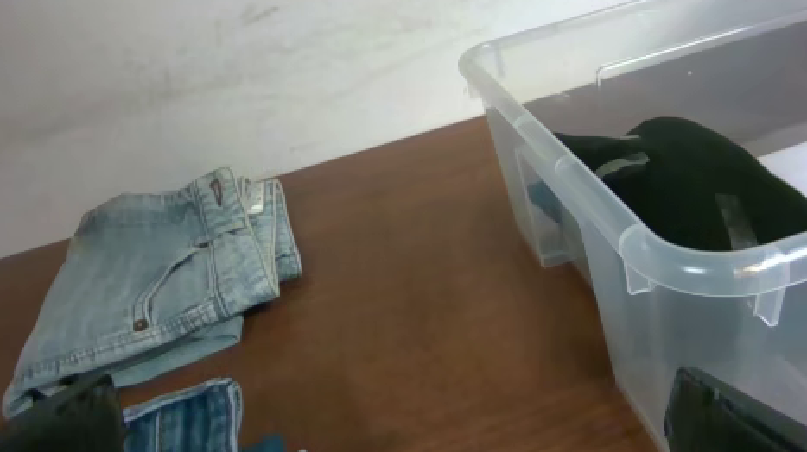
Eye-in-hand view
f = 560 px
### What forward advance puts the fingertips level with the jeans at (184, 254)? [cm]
Close to 33.5 centimetres.

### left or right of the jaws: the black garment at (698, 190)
Confirmed: right.

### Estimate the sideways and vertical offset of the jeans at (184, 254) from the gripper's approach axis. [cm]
To center the jeans at (184, 254) on the tool axis, the gripper moves 18.2 centimetres to the left and 17.5 centimetres down.

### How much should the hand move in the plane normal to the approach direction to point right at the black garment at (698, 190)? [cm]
It's 16.4 centimetres to the right and 5.6 centimetres down.

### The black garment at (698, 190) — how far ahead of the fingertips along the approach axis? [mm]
Approximately 207 millimetres.

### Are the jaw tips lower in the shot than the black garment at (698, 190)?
Yes.

